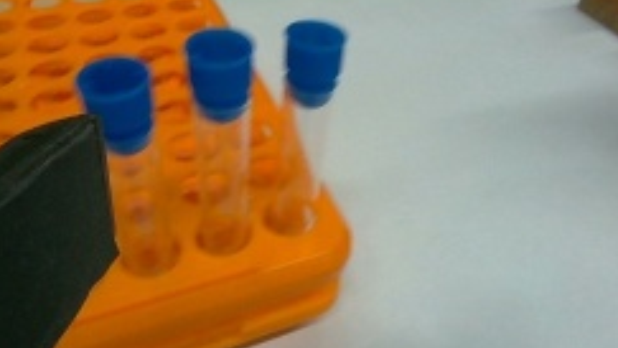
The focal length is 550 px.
If the blue-capped tube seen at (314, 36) tows the blue cap seen at (113, 80) behind it, which way is the pair heading in the image, right or left? Return JSON. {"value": "right"}
Someone told to hand over the left one of the blue cap seen at (113, 80) and the blue-capped tube, as seen in this photo, gives the blue cap seen at (113, 80). Was that wrong? Return JSON. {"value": "no"}
If I flick the orange rack seen at (49, 19) sideways toward whichever left-or-right border of the image is farthest, does it go right or left? Return JSON. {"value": "right"}
